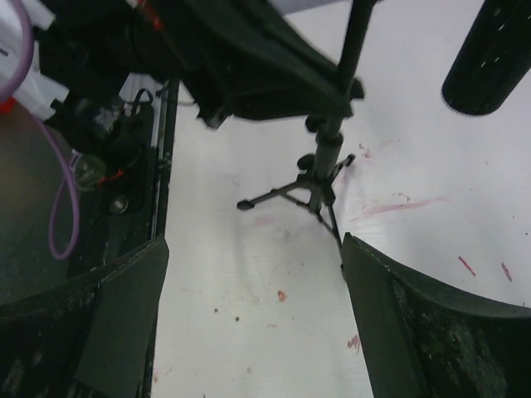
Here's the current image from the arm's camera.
Centering the tool tip on the tripod stand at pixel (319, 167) calls for a sideways translation of 0.051 m to the right.
The forward distance from the fingertips along the gripper's pointing direction to the tripod stand is 0.117 m.
